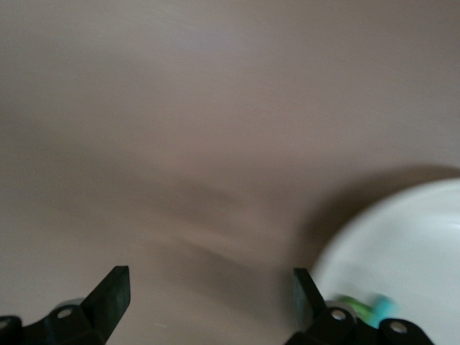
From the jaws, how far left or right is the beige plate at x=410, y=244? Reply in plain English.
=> From here, 0.142 m right.
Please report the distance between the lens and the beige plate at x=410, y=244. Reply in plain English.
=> 0.201 m or so.
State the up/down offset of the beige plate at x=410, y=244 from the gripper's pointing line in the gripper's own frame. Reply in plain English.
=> That's 0.003 m up, gripper frame.
